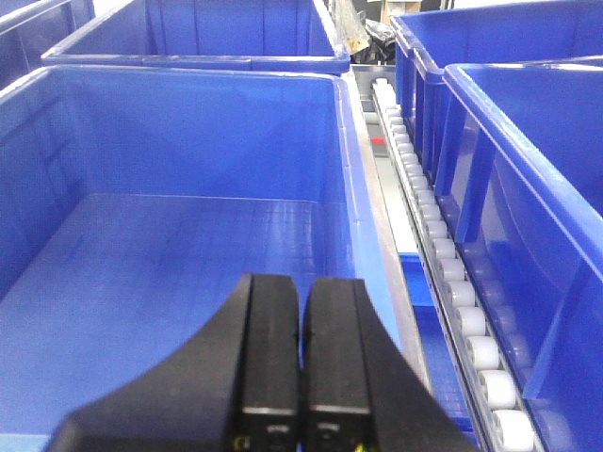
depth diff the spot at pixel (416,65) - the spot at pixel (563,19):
-8.0 in
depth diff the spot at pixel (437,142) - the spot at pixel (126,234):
3.4 in
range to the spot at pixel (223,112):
20.5 in
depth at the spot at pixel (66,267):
18.5 in
